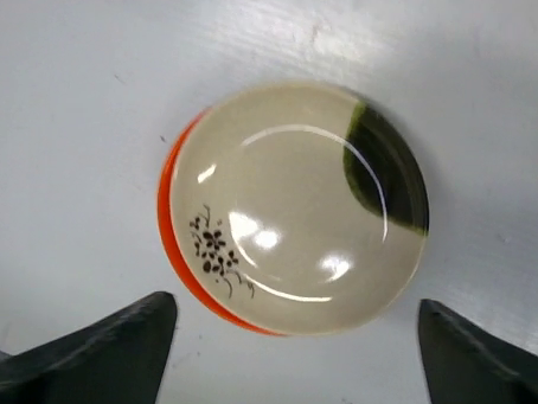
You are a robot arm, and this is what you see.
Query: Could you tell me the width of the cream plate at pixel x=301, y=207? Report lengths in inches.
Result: 6.2 inches
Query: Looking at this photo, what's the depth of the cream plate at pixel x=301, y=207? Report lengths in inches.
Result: 11.6 inches
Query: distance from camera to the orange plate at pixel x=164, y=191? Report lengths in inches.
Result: 11.3 inches
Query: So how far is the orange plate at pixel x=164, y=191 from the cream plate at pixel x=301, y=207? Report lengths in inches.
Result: 3.4 inches
